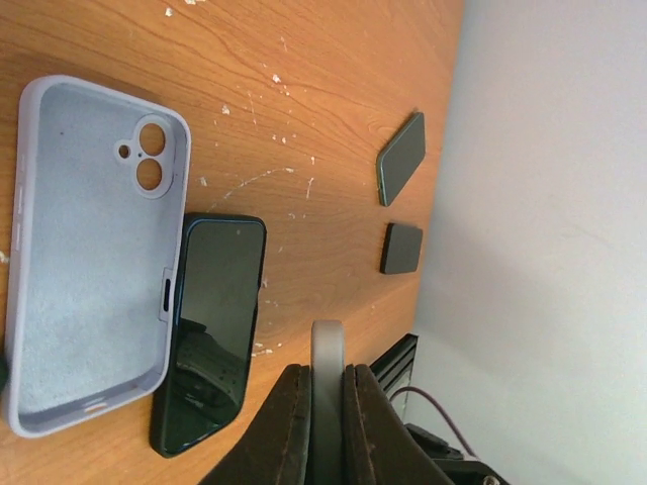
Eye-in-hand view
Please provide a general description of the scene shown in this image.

A pale lavender phone case and a dark phone lie side by side on a wood-grain surface marked with small white flecks and scratches. Two smaller dark, flat objects rest near the far edge, with a plain whitish area beyond it. Part of a dark gripper is visible at the bottom of the view.

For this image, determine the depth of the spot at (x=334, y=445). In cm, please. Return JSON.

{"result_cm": 8.6}

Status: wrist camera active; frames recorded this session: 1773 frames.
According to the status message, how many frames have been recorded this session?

The status message reports 1773 frames recorded this session.

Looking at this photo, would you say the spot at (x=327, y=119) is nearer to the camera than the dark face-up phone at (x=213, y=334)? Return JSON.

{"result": false}

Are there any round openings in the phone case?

Yes, there are.

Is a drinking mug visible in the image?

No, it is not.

